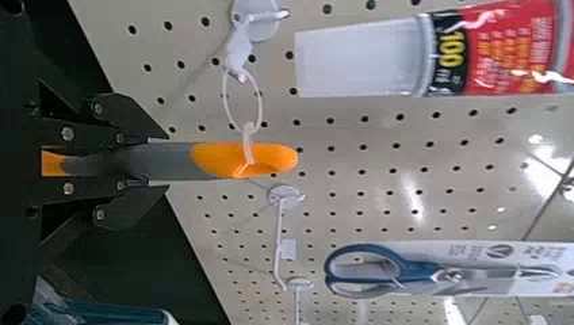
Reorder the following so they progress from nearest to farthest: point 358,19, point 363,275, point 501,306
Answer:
point 358,19
point 363,275
point 501,306

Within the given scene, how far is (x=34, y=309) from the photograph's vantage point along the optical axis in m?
0.307

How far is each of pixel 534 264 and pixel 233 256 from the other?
0.308m

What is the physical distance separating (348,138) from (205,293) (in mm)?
383

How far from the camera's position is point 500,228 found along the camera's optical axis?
1.039ft

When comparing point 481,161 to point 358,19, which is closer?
point 358,19

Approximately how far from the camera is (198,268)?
17.39 inches

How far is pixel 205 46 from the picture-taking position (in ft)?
0.719

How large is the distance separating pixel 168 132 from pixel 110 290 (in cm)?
39.7

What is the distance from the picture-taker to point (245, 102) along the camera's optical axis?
245 millimetres

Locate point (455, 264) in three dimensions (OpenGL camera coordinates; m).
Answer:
(0.129, -0.077, -0.226)

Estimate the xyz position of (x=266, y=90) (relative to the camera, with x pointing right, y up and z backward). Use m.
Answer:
(-0.018, 0.061, -0.237)

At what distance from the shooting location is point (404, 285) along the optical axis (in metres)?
0.233

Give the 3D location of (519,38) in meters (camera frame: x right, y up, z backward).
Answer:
(0.085, 0.047, -0.108)

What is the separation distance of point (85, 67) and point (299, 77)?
227mm

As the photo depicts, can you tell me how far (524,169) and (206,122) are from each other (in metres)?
0.292

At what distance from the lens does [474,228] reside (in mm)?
319

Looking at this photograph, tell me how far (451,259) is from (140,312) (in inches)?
12.06

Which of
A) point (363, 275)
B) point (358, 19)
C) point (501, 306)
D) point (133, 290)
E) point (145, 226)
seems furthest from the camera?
point (133, 290)

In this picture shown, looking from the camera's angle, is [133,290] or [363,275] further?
[133,290]

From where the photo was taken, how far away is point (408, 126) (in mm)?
247

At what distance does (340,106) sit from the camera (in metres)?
0.241

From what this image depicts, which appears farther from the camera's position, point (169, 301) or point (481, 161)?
point (169, 301)
